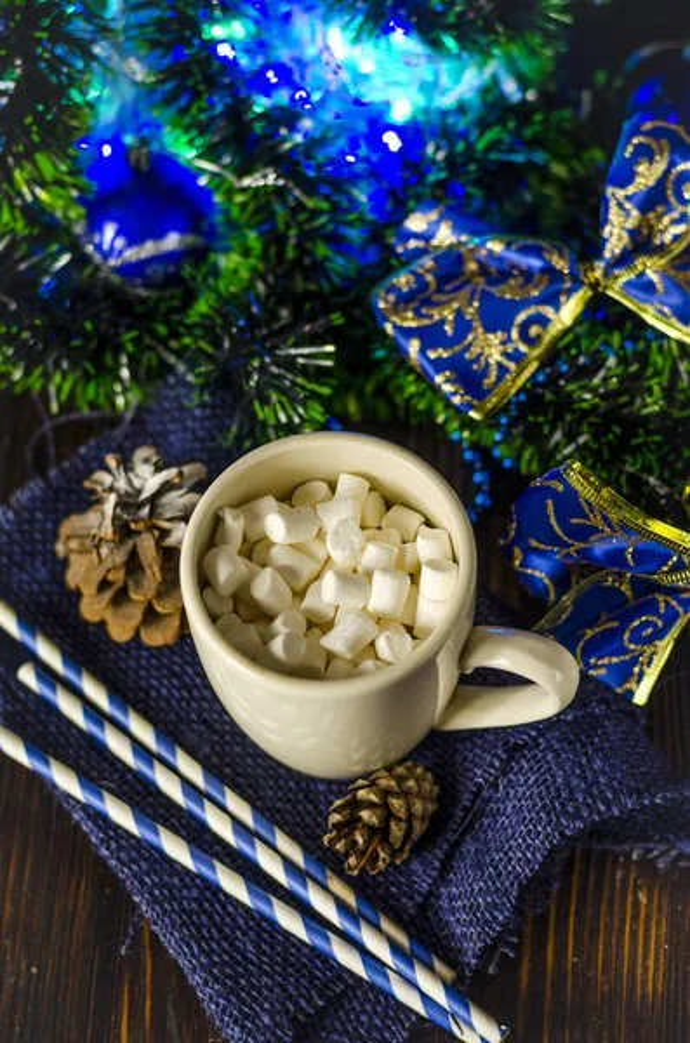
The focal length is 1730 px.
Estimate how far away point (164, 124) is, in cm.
58.4
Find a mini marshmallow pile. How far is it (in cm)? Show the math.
Location: (327, 579)
Edges: (209, 581), (456, 577)
Size in the image = sqrt((456 - 209)**2 + (581 - 577)**2) = 247 px
Real size ~ 7.2 cm
Depth = focal length * real size / size in the image = 1730 * 7.2 / 247 = 50.4 cm
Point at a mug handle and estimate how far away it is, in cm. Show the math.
Location: (513, 697)
Edges: (435, 722), (572, 656)
Size in the image = sqrt((572 - 435)**2 + (722 - 656)**2) = 152 px
Real size ~ 4.4 cm
Depth = focal length * real size / size in the image = 1730 * 4.4 / 152 = 50.1 cm
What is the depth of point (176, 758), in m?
0.544
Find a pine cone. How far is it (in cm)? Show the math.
Location: (132, 546)
Edges: (120, 640), (145, 445)
Size in the image = sqrt((145 - 120)**2 + (640 - 445)**2) = 197 px
Real size ~ 6.4 cm
Depth = focal length * real size / size in the image = 1730 * 6.4 / 197 = 56.2 cm
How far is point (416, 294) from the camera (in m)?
0.579
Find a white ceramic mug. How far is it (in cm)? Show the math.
Location: (400, 687)
Edges: (212, 485), (504, 725)
Size in the image = sqrt((504 - 212)**2 + (725 - 485)**2) = 378 px
Real size ~ 10.9 cm
Depth = focal length * real size / size in the image = 1730 * 10.9 / 378 = 49.9 cm
